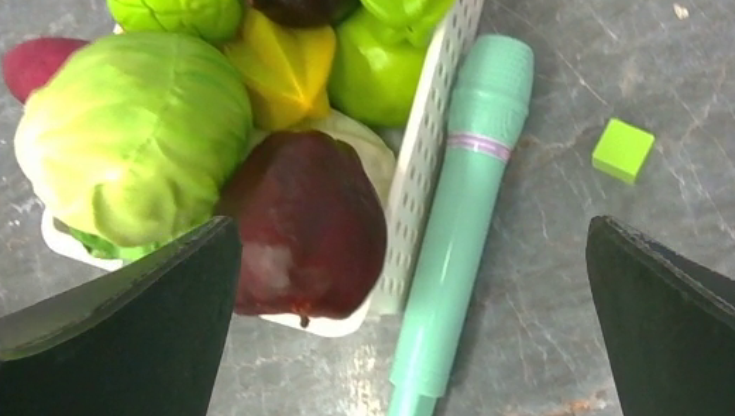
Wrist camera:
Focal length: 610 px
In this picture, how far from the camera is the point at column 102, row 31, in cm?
about 50.4cm

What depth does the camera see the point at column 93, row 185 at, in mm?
about 246mm

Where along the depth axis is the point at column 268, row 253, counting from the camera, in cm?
about 24.1cm

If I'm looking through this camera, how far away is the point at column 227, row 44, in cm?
about 31.5cm

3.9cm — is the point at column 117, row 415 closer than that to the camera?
no

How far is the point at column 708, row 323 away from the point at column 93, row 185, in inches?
about 8.9in

